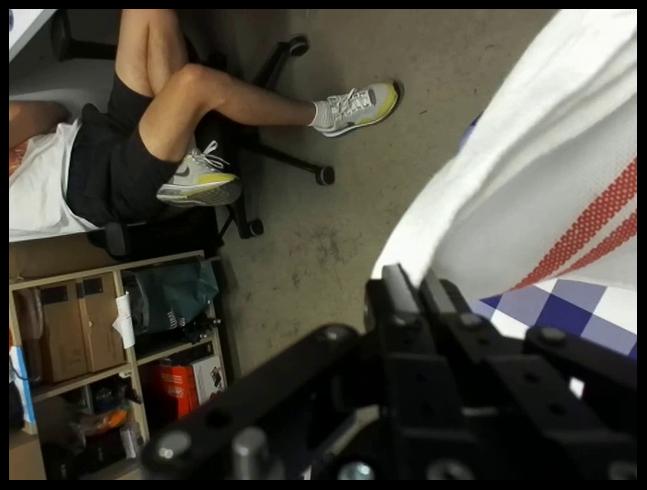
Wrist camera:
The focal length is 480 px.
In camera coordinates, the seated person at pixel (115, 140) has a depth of 130 centimeters.
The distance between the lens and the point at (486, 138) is 15 centimeters.
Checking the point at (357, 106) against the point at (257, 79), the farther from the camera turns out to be the point at (257, 79).
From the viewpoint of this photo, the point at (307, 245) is 171 centimeters away.
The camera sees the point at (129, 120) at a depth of 133 centimeters.
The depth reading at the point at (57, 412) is 161 centimeters.
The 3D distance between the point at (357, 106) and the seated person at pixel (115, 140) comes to 68 centimeters.
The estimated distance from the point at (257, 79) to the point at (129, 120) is 48 centimeters.
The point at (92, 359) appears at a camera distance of 163 centimeters.
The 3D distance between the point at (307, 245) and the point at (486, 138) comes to 156 centimeters.
